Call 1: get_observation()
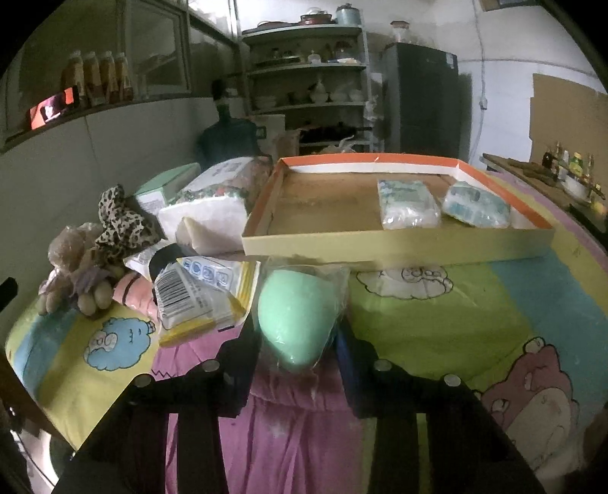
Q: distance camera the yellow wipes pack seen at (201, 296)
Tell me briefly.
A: Estimated at 10.1 cm.
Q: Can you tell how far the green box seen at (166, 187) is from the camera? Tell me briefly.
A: Around 19.5 cm.
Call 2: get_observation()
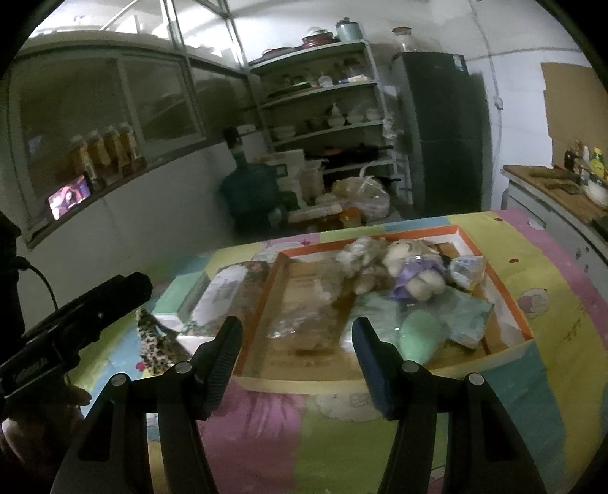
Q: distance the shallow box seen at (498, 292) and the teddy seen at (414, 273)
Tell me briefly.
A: 11.9 cm or so.
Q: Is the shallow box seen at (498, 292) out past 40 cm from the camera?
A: No
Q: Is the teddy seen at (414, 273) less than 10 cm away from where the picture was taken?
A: No
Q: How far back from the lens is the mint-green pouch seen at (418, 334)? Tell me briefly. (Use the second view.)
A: About 17.9 cm from the camera.
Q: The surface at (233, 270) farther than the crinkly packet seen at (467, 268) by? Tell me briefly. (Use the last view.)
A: 9.6 cm more distance.
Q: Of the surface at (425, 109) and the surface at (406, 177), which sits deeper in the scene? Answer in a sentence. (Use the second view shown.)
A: The surface at (406, 177) is more distant.
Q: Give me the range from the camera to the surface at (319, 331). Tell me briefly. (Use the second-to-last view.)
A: 9.8 cm, roughly.
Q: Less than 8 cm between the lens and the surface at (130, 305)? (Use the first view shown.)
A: No
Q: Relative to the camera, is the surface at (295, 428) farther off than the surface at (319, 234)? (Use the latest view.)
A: No
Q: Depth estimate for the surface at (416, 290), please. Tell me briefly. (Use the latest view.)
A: Somewhere near 20.7 cm.
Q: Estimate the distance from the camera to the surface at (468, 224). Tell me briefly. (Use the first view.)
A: Roughly 19.3 cm.
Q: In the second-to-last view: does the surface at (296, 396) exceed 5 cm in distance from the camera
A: Yes
